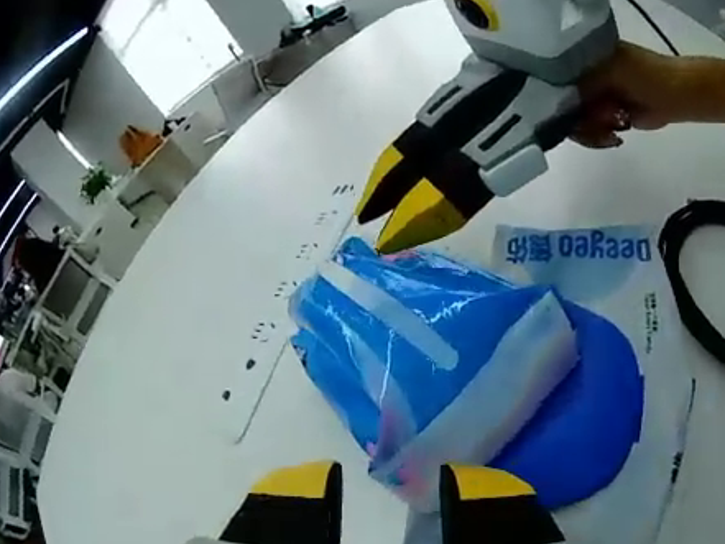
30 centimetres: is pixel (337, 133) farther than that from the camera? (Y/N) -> Y.
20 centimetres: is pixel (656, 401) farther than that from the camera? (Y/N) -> N.
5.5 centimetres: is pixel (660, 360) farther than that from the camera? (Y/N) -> Y.
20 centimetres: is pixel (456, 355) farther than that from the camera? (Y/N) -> N.
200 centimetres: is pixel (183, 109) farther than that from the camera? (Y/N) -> Y.
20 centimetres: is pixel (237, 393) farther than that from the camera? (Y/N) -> Y.
